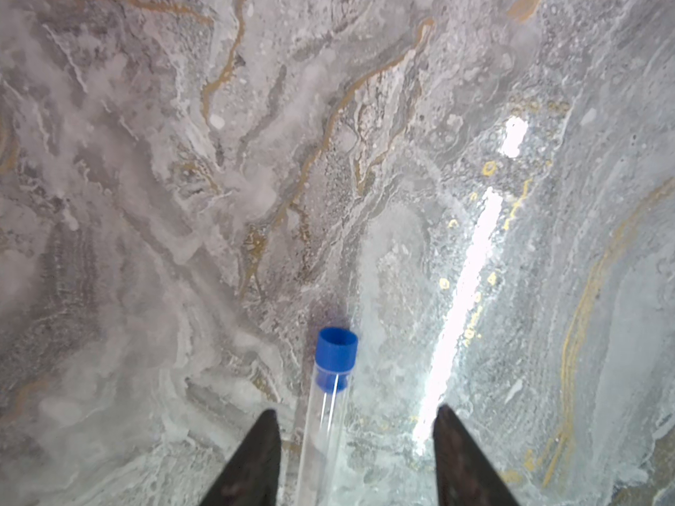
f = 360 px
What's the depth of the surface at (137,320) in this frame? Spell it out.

Six inches.

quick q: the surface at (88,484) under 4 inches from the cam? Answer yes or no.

No.

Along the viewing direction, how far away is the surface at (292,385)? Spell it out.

Six inches.

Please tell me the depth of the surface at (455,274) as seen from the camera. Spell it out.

Six inches.

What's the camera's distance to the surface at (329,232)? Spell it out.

Five inches.

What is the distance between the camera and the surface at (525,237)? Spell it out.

Six inches.

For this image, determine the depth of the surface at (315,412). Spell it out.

Six inches.

